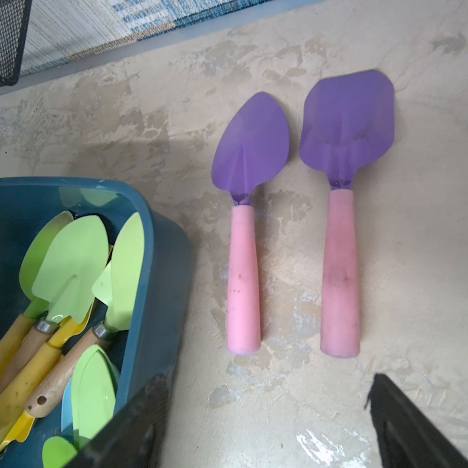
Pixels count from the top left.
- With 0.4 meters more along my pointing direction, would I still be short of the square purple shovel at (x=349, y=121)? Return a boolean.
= False
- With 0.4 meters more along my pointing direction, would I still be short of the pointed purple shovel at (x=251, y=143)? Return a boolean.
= False
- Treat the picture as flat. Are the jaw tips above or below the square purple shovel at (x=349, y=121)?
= Below
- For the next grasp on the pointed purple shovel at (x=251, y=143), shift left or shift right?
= left
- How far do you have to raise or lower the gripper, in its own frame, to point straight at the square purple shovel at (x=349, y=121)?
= Up: 0.072 meters
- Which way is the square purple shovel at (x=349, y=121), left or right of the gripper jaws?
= right
